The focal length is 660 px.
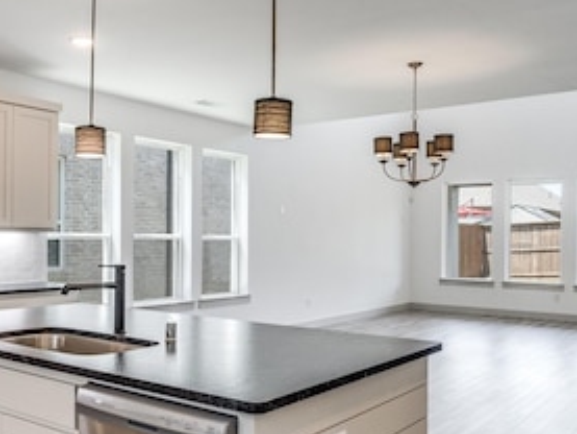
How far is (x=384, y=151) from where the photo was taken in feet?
20.1

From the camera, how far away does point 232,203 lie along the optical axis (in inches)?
316

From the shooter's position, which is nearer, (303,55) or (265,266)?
(303,55)

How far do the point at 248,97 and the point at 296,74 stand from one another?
2.99 ft

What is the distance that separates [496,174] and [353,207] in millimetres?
2590

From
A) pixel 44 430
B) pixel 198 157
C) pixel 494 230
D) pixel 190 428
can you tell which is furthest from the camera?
pixel 494 230

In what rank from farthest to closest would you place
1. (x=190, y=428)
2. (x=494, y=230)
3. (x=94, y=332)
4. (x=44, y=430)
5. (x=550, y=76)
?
(x=494, y=230), (x=550, y=76), (x=94, y=332), (x=44, y=430), (x=190, y=428)

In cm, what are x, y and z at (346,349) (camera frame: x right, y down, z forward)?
(20, 46, 229)

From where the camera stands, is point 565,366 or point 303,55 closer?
point 303,55

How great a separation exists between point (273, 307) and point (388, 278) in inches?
127

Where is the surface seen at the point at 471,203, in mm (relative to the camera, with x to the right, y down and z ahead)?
(3052, -201, 11430)

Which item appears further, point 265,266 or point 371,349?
point 265,266

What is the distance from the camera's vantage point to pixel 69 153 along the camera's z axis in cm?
588

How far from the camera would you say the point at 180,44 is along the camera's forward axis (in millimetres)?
4690

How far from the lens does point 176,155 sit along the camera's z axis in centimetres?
718

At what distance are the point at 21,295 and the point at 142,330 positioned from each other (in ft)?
7.89

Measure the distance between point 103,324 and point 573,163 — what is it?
9.15 meters

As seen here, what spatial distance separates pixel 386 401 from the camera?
2.19 metres

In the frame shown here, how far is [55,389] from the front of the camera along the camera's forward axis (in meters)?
2.02

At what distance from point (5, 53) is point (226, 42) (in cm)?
171

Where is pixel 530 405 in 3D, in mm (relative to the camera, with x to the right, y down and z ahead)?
(1817, 1442, 5086)

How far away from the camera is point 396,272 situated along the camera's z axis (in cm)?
1131

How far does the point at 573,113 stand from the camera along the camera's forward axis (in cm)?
1040
